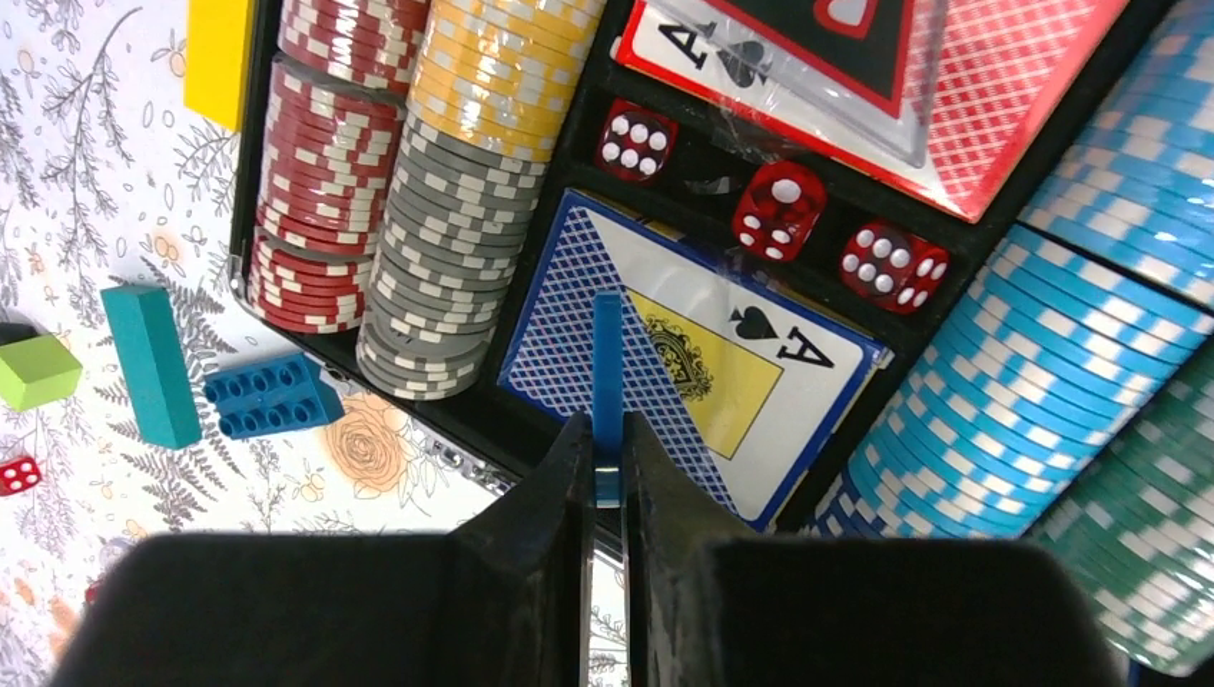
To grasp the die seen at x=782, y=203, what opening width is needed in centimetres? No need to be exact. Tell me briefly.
The die seen at x=782, y=203: about 2 cm.

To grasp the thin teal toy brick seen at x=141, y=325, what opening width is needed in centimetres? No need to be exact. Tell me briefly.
The thin teal toy brick seen at x=141, y=325: about 3 cm.

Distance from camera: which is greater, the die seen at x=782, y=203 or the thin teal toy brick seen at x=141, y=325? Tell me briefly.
the thin teal toy brick

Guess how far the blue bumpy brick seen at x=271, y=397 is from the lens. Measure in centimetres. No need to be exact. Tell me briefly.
It's roughly 26 cm from the lens.

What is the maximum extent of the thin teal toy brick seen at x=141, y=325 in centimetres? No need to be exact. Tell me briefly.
I'd say 8 cm.

